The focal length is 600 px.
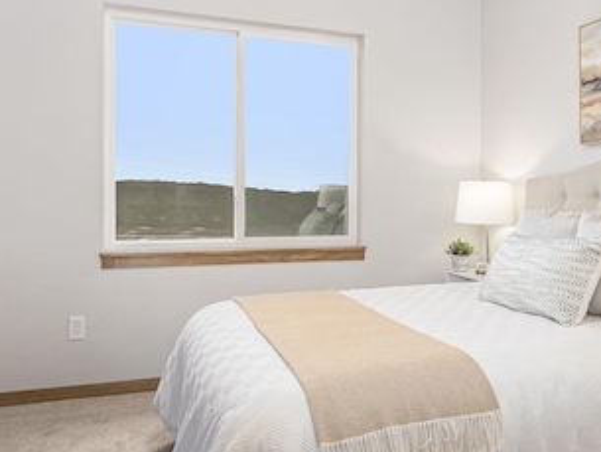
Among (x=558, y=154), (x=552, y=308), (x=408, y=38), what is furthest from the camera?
(x=408, y=38)

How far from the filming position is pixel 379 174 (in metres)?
3.92

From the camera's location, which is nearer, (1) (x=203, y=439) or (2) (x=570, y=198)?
(1) (x=203, y=439)

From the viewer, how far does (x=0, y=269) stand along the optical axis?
11.0 feet

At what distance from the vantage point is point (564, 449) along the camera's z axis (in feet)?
5.35

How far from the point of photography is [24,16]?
3.30 m

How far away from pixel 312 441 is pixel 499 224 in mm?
2547

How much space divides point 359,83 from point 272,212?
40.4 inches

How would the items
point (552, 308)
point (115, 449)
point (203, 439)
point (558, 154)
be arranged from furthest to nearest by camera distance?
point (558, 154)
point (115, 449)
point (552, 308)
point (203, 439)

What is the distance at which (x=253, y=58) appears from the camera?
12.4 feet

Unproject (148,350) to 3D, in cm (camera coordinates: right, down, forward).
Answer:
(-85, 70, 357)

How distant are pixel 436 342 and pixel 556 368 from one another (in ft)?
1.18

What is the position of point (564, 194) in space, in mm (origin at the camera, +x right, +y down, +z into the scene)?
(1452, -174, 3131)

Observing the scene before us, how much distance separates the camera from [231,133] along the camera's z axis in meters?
3.79

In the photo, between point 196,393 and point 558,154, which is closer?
point 196,393

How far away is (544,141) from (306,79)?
1.57 m

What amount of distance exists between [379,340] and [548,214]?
4.89ft

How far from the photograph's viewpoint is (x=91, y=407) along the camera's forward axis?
10.9ft

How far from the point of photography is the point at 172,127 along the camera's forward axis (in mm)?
3700

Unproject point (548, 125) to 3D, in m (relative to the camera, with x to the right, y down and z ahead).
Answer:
(1.49, -0.60, 3.40)

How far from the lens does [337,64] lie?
394 centimetres

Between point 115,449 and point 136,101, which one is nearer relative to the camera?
point 115,449

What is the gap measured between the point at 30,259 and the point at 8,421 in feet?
2.66
